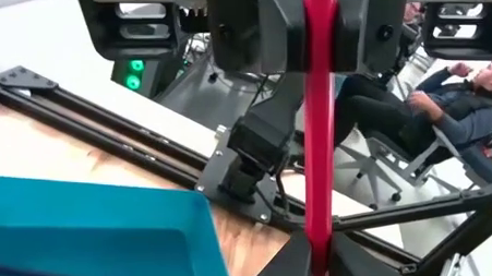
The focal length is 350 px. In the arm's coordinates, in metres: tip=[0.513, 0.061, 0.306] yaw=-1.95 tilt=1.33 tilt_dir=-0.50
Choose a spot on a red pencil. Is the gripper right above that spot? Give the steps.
Red pencil: at (319, 133)
Spot straight below the gripper: below the picture
Gap right in the picture ≈ -0.019 m
Gap up in the picture ≈ 0.005 m
Picture right, in the arm's axes = (cos(yaw), sin(yaw)) = (cos(-1.95), sin(-1.95)) = (-0.370, -0.929)
Picture up, in the arm's axes = (-sin(yaw), cos(yaw)) = (0.929, -0.370)
Move = gap right · picture right + gap up · picture up = -0.019 · (-0.370, -0.929) + 0.005 · (0.929, -0.370) = (0.012, 0.016) m
New position = tip + move = (0.513, 0.061) + (0.012, 0.016) = (0.525, 0.077) m
Distance to move = √(0.012² + 0.016²) = 0.02000 m
Lined up (within 0.02 m)? 0.02000 ≥ 0.02, so no
